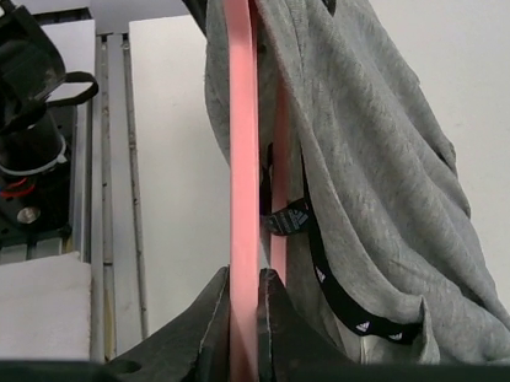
The horizontal offset in the image from the tool tip to the cloth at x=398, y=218 is 6.5 centimetres right.
In the gripper's forward direction, the gap from the tips to the cloth measures 6.2 centimetres.
